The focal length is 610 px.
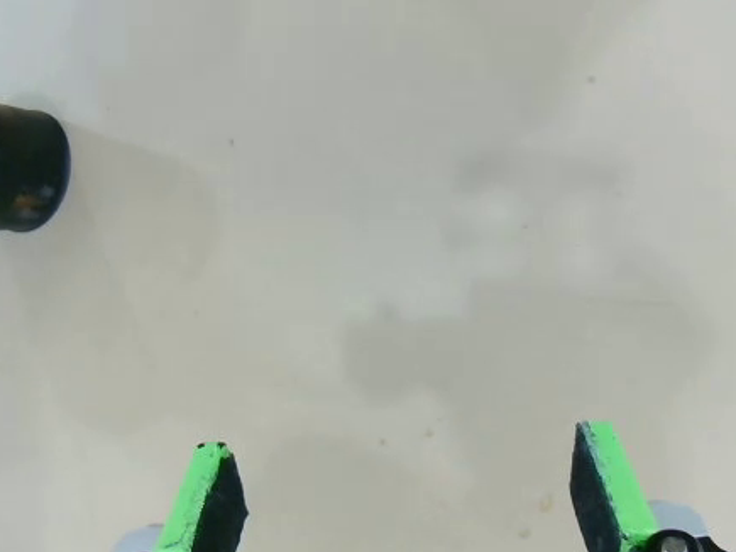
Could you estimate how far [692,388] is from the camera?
0.992 ft

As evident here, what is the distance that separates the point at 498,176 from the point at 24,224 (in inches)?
11.23

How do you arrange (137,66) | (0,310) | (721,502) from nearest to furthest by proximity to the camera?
(721,502) → (137,66) → (0,310)

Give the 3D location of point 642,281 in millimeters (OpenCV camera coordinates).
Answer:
(145, 2, 304)

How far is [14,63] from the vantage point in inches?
14.17

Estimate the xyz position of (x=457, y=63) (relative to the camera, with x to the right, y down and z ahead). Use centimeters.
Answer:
(4.7, -11.4, 31.3)

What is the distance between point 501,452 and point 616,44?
233 millimetres

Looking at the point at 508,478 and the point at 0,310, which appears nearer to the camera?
the point at 508,478

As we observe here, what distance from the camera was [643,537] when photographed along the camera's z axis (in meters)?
0.09

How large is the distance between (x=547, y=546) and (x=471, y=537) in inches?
1.78

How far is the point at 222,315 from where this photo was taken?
34.3 cm

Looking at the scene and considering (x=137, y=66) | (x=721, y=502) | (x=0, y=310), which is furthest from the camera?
(x=0, y=310)

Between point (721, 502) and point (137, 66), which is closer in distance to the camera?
point (721, 502)

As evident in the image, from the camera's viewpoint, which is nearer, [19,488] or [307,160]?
[307,160]

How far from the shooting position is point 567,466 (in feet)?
1.04

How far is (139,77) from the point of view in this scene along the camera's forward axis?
1.129 feet

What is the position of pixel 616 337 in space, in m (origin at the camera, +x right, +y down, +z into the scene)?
(0.132, 0.032, 0.308)

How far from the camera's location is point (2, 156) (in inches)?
11.53

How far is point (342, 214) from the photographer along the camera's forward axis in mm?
328

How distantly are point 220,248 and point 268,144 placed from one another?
0.06 meters

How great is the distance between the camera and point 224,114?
33.6cm

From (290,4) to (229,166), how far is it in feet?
0.33

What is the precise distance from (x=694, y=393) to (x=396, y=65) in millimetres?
243
